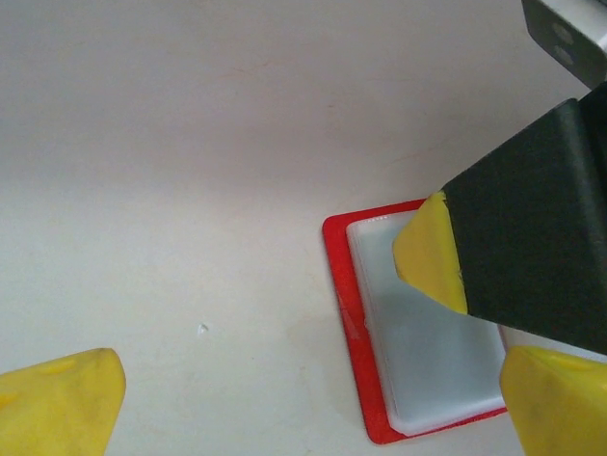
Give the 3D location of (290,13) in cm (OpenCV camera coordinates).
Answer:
(-0.7, -12.2, 21.3)

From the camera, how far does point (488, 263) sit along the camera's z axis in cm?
9.9

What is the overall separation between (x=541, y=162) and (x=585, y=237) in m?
0.020

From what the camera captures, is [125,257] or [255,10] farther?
[255,10]

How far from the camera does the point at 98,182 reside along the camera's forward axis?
187 millimetres

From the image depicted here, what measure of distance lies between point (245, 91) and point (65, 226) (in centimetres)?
11.3

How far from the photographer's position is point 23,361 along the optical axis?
16.9 cm

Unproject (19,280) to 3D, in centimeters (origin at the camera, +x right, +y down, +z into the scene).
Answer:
(-13.3, 2.4, 17.6)

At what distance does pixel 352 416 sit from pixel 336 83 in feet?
0.555

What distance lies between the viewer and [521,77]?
21.5 cm

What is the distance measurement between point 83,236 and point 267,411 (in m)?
0.120

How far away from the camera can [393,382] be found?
0.176 meters

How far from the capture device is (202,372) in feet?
0.567

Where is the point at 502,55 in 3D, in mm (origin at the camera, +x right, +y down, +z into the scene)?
(116, -100, 217)

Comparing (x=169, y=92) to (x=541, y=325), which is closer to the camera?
(x=541, y=325)

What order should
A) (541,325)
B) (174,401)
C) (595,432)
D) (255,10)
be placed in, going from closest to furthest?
(595,432), (541,325), (174,401), (255,10)

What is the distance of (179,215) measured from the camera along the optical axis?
18.7cm

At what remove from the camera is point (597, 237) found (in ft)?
0.270

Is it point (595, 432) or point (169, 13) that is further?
point (169, 13)

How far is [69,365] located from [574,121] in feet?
0.414

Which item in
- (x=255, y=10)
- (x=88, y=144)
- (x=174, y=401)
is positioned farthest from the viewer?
(x=255, y=10)

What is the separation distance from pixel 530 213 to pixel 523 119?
148mm

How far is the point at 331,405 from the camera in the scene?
174 mm
